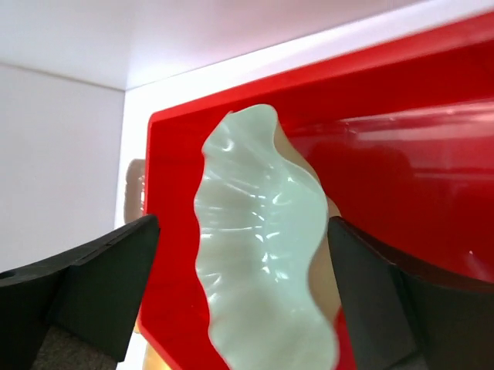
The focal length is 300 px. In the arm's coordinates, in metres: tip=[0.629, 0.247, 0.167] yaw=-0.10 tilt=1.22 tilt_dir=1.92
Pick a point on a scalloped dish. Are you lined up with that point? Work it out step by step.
Scalloped dish: pixel (261, 206)
Going straight down, the gripper lands at: (378, 223)
Error right in the image ≈ -0.035 m
Error up in the image ≈ 0.011 m
Image right, in the arm's axes = (cos(yaw), sin(yaw)) = (cos(-0.10), sin(-0.10)) = (0.995, -0.100)
Image up, in the arm's axes = (-sin(yaw), cos(yaw)) = (0.100, 0.995)
Move = error right × image right + error up × image up = -0.035 × (0.995, -0.100) + 0.011 × (0.100, 0.995) = (-0.034, 0.014) m
Goal = tip + move = (0.629, 0.247) + (-0.034, 0.014) = (0.595, 0.261) m
Distance to move = √((-0.034)² + 0.014²) = 0.037 m
Lined up (within 0.02 m)? 0.037 ≥ 0.02, so no
